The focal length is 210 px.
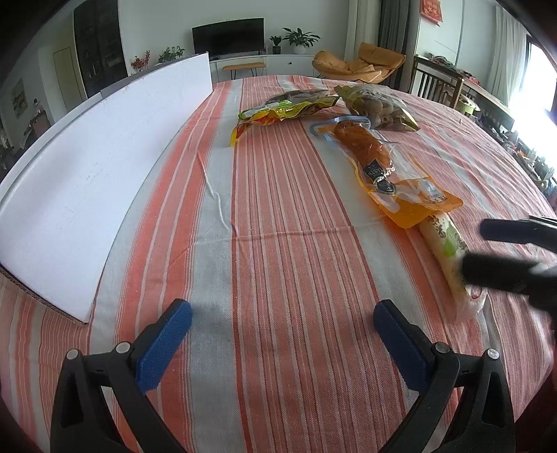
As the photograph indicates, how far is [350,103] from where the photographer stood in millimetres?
237

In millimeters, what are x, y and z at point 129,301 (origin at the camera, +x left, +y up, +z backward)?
(103, -41, -115)

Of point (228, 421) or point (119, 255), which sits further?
point (119, 255)

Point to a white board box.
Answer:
(94, 167)

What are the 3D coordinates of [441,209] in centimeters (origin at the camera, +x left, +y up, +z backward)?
(-12.5, 2.4, -13.3)

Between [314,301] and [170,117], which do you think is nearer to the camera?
[314,301]

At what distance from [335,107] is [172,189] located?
0.911 feet

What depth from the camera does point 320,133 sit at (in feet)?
0.75

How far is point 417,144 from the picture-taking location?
0.23 metres

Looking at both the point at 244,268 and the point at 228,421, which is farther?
the point at 244,268

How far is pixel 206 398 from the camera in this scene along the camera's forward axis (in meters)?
0.09

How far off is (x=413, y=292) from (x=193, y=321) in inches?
5.44

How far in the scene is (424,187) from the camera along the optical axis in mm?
159

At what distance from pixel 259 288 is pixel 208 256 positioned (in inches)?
1.64

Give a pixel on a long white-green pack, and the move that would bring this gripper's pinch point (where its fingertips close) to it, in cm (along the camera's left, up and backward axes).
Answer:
(449, 254), offset (-12.0, 2.4, 1.3)

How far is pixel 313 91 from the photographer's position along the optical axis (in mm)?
270

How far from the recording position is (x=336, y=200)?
0.541 ft

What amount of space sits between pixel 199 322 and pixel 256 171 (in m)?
0.14

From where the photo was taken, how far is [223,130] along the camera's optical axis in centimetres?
24.3

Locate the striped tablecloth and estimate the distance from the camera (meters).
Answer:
[279,227], 0.150 meters

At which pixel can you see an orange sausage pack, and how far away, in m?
[382, 163], 0.174 m

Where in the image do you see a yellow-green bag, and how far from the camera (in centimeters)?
[279, 111], 21.0 centimeters
